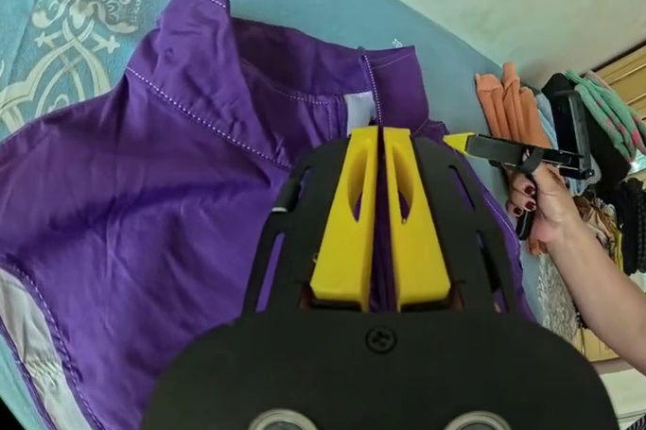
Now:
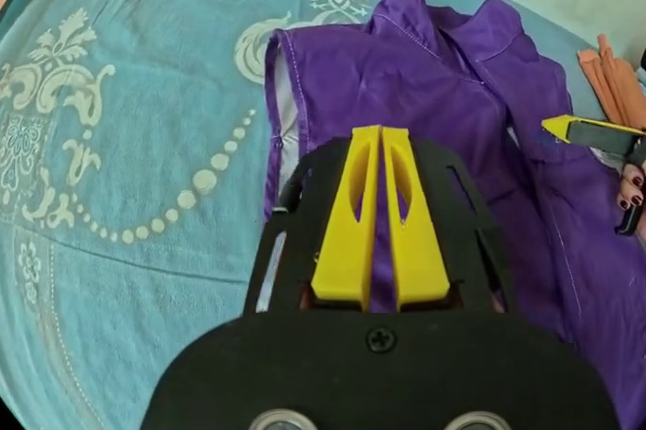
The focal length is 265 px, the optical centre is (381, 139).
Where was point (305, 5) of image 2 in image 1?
[27, 40]
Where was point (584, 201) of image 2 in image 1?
hidden
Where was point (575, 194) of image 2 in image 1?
hidden
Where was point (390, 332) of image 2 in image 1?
on the gripper
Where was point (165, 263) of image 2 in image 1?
out of view
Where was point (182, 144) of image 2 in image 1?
out of view
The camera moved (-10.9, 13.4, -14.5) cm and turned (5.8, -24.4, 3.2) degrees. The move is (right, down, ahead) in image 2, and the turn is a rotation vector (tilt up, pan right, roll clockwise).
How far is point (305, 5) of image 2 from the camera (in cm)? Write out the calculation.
In image 1: (27, 40)
Lens distortion: too large to triangulate
Estimated depth ≈ 32.0 cm
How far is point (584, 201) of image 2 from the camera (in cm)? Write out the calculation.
In image 1: hidden, so can't triangulate
Estimated depth ≈ 31.6 cm
